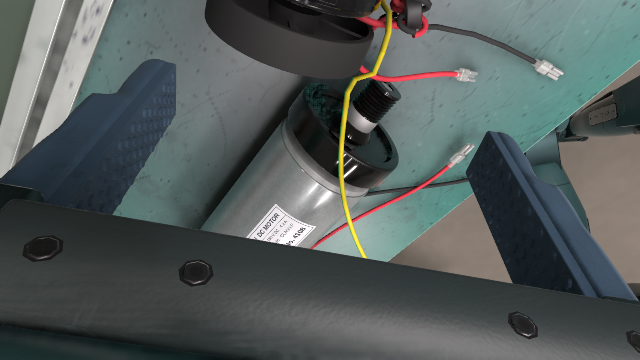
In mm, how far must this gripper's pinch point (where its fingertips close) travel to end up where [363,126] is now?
118

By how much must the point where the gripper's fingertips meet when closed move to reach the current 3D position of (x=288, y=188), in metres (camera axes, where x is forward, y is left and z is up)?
(0.118, 0.025, -0.027)

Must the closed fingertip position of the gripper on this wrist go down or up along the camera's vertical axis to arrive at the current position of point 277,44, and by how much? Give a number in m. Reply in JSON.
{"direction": "up", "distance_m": 0.036}

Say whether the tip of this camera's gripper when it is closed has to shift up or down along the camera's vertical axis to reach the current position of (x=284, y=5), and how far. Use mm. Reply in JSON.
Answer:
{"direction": "up", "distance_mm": 61}

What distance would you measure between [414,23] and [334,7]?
0.179ft

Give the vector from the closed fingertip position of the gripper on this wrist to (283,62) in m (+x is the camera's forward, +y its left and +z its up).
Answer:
(0.029, 0.020, 0.030)

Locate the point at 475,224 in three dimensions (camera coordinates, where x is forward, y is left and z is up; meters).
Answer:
(1.451, -0.542, -0.155)

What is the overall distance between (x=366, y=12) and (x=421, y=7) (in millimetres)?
34

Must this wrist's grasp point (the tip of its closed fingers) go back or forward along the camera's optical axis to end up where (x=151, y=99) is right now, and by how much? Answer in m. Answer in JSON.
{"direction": "back", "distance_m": 0.031}

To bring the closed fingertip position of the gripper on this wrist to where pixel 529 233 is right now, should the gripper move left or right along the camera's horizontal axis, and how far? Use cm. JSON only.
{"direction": "right", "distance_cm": 5.4}

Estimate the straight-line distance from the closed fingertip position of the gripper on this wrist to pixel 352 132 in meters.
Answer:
0.117

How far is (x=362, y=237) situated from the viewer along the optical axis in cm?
40.1

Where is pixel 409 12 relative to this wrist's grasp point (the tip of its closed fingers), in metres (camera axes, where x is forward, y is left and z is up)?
(0.052, -0.039, 0.061)

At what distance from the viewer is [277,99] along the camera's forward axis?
12.33 inches

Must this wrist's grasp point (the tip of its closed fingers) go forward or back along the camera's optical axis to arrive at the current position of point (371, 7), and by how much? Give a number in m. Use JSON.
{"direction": "forward", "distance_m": 0.034}

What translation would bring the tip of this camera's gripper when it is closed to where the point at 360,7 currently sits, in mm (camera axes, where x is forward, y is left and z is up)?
(27, -13, 53)

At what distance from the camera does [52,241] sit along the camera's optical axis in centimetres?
5.8

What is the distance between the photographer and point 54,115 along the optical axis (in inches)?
12.65

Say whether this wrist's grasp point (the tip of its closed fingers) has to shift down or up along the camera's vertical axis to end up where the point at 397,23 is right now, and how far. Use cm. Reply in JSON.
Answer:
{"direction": "up", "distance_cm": 5.7}
